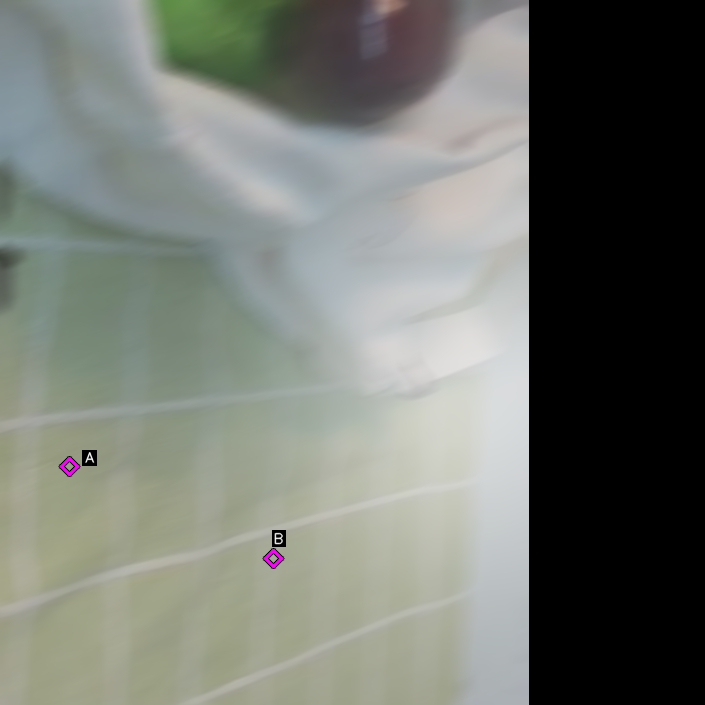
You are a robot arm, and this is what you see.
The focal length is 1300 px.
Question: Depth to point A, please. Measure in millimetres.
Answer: The camera is 366 millimetres from point A.

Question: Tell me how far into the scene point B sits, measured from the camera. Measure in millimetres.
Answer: 463 millimetres from the camera.

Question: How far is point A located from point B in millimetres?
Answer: About 119 millimetres.

